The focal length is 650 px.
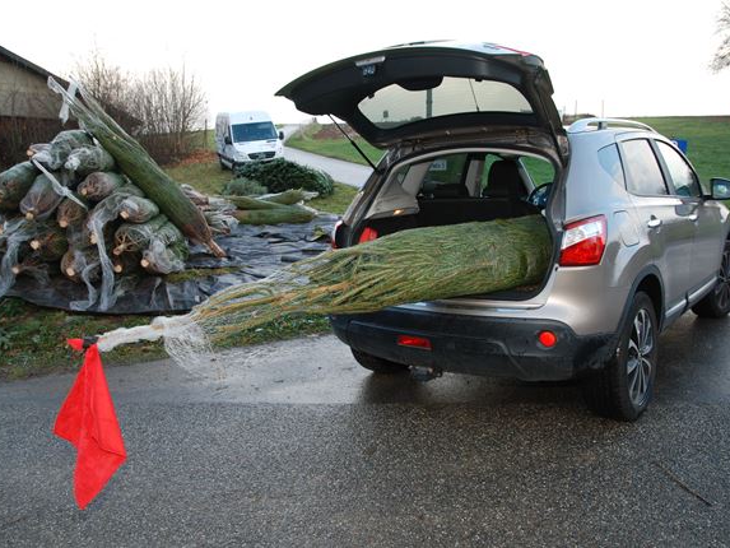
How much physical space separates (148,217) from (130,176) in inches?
28.0

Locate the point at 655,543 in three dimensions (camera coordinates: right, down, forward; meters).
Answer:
(1.26, 1.17, 2.79)

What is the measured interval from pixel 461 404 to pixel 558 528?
153 centimetres

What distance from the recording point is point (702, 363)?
5075 millimetres

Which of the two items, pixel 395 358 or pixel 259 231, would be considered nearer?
pixel 395 358

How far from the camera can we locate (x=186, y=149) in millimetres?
29153

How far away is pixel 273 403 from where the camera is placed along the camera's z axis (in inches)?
182

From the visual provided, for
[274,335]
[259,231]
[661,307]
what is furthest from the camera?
[259,231]

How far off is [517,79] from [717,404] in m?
2.56

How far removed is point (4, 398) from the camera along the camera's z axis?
4.97 meters

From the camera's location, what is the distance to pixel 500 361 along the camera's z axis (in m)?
3.53

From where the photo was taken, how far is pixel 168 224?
7.81 metres

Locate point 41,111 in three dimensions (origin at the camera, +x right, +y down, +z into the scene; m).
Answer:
(-8.05, -4.04, 16.23)

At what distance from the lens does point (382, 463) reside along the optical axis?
3636mm

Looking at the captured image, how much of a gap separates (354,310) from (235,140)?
23.1m

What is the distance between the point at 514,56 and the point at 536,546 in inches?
93.0

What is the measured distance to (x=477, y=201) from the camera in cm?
517

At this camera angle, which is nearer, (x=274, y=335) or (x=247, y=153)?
(x=274, y=335)

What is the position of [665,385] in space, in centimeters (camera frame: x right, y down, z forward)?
(217, 80, 465)

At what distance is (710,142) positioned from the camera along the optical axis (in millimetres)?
33892

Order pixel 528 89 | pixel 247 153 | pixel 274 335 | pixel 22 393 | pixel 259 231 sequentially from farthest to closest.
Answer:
pixel 247 153 → pixel 259 231 → pixel 274 335 → pixel 22 393 → pixel 528 89

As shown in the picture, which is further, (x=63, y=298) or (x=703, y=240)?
(x=63, y=298)

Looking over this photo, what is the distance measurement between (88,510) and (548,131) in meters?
3.26
